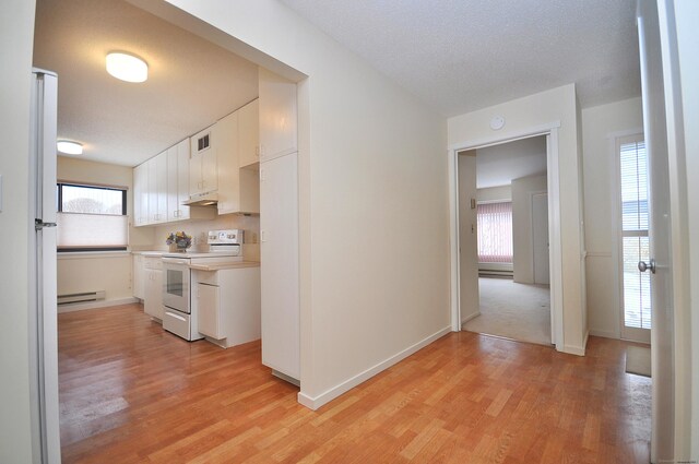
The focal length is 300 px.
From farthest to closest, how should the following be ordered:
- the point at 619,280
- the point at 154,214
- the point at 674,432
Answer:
1. the point at 154,214
2. the point at 619,280
3. the point at 674,432

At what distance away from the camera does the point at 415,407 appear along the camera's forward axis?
6.19 ft

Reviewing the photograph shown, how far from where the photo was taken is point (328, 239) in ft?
6.64

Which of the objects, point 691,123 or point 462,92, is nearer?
point 691,123

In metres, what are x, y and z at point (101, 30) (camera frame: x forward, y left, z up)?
(2.01, 1.68, 1.37)

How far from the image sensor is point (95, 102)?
9.95 feet

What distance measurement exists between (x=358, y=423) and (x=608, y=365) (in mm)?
2259

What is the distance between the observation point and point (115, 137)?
4.01m

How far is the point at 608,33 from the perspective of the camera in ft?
6.78

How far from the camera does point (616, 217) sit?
326 cm

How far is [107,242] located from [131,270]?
0.62 m

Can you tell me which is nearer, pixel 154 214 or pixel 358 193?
pixel 358 193

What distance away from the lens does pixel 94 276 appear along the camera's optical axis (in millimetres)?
5059

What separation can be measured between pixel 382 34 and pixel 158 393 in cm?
299

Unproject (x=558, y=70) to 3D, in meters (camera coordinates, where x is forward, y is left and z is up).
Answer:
(2.54, -1.80, 1.39)

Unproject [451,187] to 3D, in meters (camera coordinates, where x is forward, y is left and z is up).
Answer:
(3.51, -1.21, 0.53)

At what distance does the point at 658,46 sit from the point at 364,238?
5.72ft

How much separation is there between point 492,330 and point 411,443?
7.56 ft

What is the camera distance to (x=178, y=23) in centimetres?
143

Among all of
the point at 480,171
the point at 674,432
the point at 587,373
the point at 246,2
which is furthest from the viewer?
the point at 480,171

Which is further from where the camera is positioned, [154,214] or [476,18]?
[154,214]

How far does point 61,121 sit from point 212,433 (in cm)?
397

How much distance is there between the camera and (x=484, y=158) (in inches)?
210
